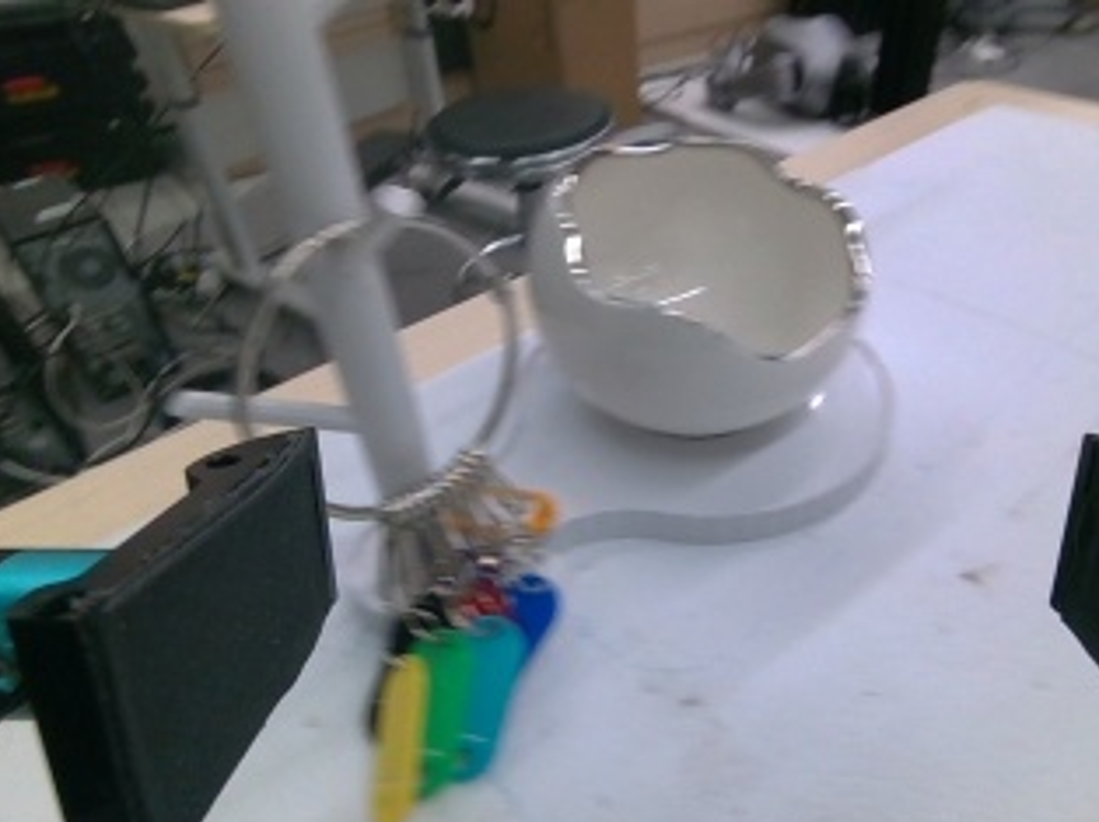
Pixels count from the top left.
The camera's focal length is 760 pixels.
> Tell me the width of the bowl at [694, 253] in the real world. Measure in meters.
Around 0.133m.
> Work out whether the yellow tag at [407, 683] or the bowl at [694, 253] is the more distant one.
The bowl.
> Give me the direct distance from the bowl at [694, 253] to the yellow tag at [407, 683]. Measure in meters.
Around 0.220m.
